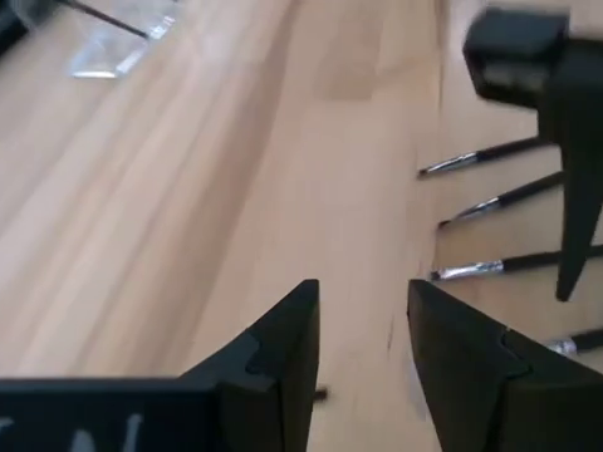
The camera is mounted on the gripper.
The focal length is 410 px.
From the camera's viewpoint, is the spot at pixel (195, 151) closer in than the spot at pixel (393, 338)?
no
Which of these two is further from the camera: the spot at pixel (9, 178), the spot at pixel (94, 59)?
Comparing the spot at pixel (94, 59) and the spot at pixel (9, 178), the more distant object is the spot at pixel (94, 59).
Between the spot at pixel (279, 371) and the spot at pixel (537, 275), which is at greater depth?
Depth comparison of the spot at pixel (279, 371) and the spot at pixel (537, 275): the farther is the spot at pixel (537, 275).
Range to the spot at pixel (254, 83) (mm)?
The image puts the spot at pixel (254, 83) at a depth of 319 mm.
